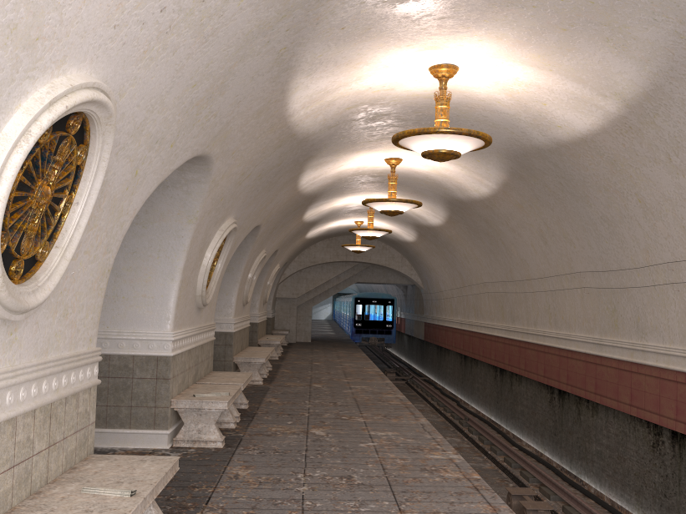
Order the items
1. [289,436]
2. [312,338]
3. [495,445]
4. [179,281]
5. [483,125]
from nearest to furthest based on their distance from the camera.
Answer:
[179,281] < [289,436] < [483,125] < [495,445] < [312,338]

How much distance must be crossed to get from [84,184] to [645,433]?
305 inches

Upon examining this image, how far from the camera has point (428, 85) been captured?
810cm

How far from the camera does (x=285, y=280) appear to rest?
27.4 meters

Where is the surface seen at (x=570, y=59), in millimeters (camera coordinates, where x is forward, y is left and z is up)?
(6646, -2042, 1775)

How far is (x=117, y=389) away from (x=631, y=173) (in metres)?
5.94

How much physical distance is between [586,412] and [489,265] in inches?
213

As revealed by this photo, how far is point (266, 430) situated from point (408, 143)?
4026 mm

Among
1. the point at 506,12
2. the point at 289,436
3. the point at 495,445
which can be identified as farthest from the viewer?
the point at 495,445

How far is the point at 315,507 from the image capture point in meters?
5.75

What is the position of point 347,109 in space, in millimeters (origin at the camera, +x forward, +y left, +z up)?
(8567, -49, 1700)

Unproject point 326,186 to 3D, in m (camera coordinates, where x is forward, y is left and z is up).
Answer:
(13.89, 0.31, 1.32)

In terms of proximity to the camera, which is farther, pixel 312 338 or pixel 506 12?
pixel 312 338

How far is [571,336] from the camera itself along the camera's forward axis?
38.0 feet

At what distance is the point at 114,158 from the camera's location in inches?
176

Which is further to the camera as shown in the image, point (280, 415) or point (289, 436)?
point (280, 415)

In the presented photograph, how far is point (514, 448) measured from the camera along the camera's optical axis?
13785 millimetres

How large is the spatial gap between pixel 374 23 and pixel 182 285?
365 centimetres

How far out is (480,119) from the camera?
30.1ft

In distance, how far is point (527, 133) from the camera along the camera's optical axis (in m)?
8.97

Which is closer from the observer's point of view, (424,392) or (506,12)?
(506,12)

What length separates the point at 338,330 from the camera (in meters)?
41.0

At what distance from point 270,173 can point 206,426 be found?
339 cm
